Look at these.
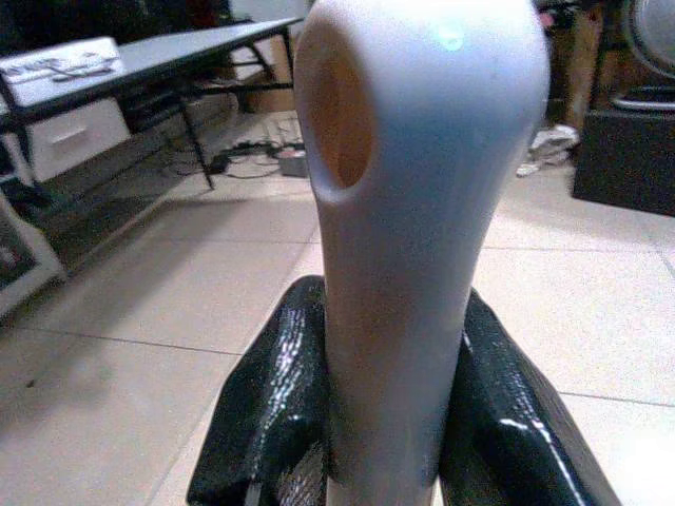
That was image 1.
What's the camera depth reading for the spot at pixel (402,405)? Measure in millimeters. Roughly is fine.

61 millimetres

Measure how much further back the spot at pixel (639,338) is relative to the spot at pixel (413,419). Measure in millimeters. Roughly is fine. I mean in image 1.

832 millimetres

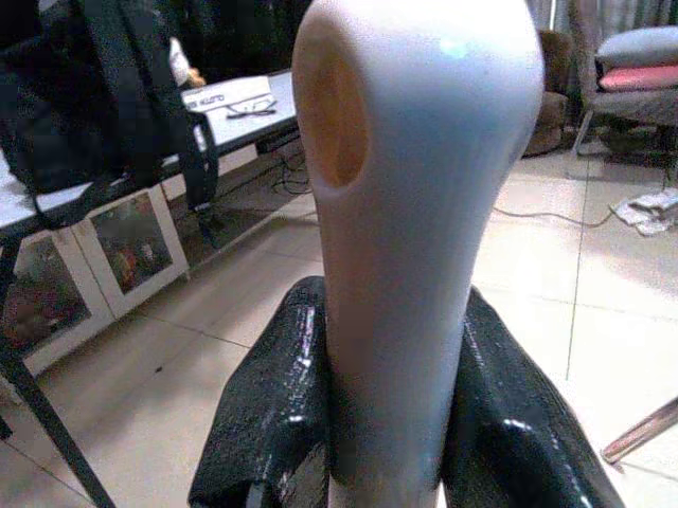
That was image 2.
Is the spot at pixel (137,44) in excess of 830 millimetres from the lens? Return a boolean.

False

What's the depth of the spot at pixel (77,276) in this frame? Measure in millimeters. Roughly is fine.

1218 millimetres

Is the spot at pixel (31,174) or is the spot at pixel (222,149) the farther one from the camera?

The spot at pixel (222,149)

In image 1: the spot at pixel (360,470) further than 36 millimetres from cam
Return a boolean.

True

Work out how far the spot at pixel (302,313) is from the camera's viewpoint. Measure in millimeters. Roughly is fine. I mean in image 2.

69 millimetres

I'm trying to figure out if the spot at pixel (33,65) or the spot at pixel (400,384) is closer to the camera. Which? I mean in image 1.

The spot at pixel (400,384)

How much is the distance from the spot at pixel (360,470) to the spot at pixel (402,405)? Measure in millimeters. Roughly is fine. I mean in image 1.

18 millimetres

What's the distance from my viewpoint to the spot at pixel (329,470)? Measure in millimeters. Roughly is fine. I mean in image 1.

70 millimetres

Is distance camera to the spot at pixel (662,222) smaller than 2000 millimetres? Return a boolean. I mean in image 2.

True

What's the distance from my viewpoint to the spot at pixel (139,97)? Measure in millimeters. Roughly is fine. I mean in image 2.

585 millimetres

